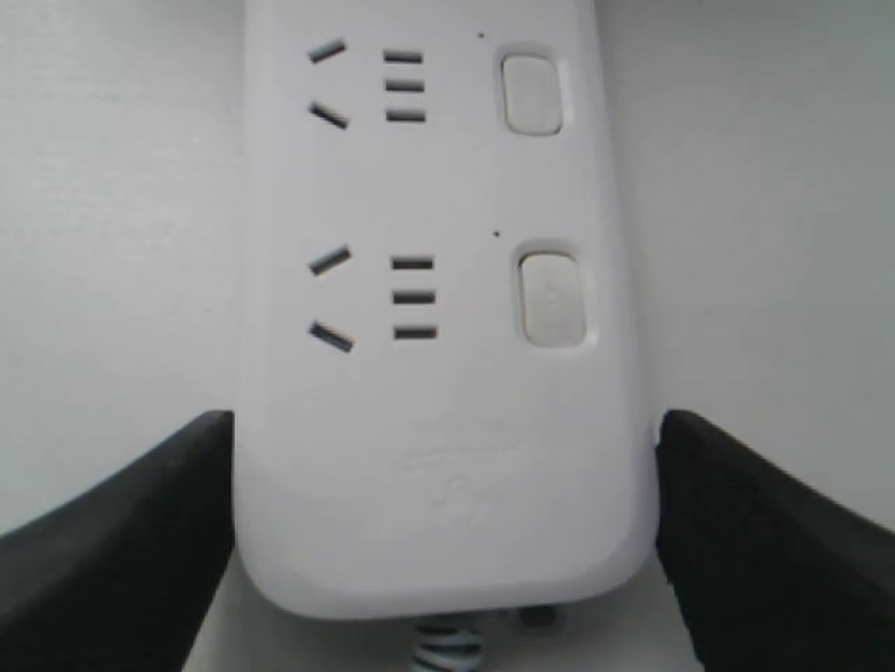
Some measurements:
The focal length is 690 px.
Prompt: Relative move from jaws to the power strip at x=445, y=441?
Response: 2 millimetres left / 11 millimetres up / 3 millimetres back

